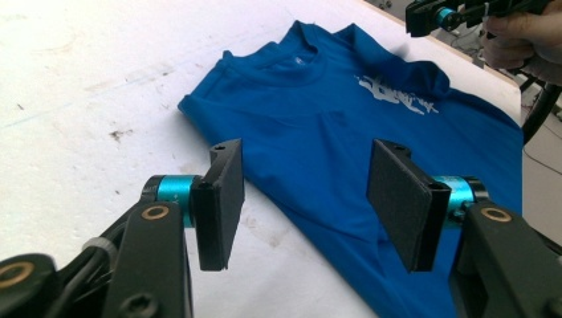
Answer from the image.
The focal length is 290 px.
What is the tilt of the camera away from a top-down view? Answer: 45 degrees
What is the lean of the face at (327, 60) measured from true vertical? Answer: 79 degrees
